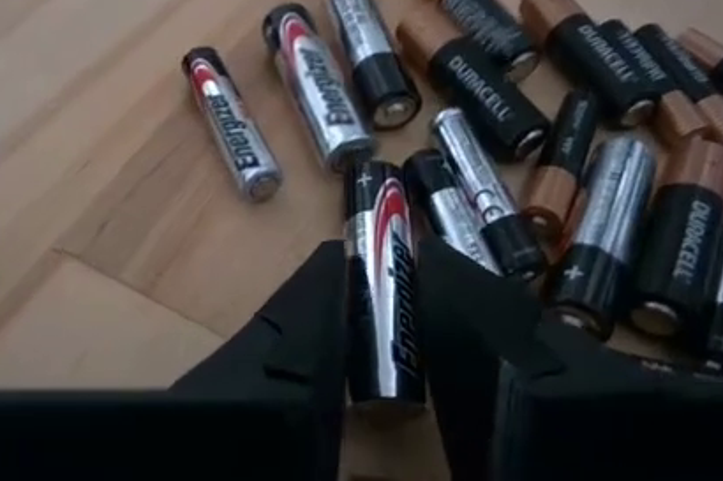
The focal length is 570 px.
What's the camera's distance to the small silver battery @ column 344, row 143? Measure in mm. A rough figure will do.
about 123 mm

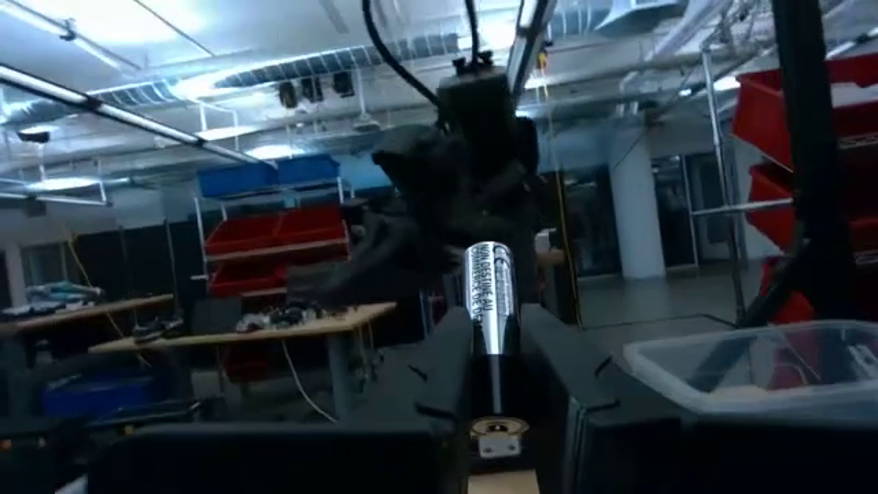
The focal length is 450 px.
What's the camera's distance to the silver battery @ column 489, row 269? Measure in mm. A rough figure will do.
about 113 mm

